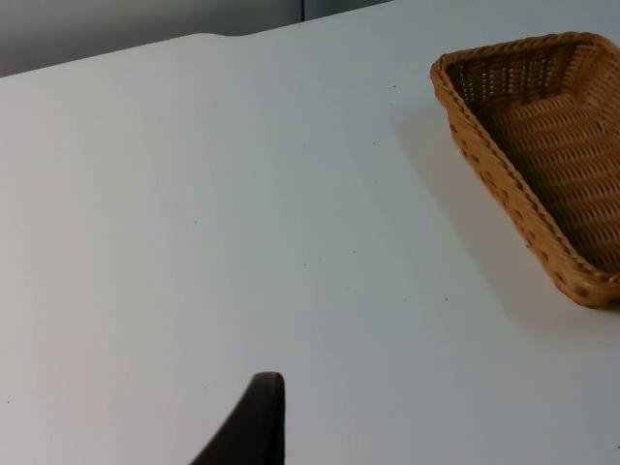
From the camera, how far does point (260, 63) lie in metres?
0.70

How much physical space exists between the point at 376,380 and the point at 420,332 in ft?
0.18

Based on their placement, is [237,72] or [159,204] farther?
[237,72]

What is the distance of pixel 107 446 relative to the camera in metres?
0.40

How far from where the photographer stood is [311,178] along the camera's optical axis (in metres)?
0.57

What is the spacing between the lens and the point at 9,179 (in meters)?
0.58

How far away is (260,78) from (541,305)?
397mm

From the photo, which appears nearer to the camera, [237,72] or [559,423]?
[559,423]

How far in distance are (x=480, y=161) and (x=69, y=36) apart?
0.53 meters

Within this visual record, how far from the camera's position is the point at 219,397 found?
42.4 centimetres

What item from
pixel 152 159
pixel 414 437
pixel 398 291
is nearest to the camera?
pixel 414 437

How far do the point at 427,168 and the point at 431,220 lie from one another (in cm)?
6.9

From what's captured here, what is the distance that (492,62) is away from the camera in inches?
23.13

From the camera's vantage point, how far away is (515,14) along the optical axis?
0.76 meters

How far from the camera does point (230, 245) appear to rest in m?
0.52

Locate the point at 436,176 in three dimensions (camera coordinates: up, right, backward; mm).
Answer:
(63, 117, -568)

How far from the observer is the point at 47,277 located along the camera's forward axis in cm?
49.9

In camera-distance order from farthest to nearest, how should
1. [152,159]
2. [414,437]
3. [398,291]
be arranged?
[152,159] → [398,291] → [414,437]

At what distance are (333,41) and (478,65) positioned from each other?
0.21m

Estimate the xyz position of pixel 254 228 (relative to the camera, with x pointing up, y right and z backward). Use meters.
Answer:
(0.013, -0.053, -0.530)

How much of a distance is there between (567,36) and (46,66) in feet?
2.00

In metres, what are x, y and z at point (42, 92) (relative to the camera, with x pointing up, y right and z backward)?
(0.169, -0.304, -0.671)

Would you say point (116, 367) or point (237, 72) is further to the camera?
point (237, 72)
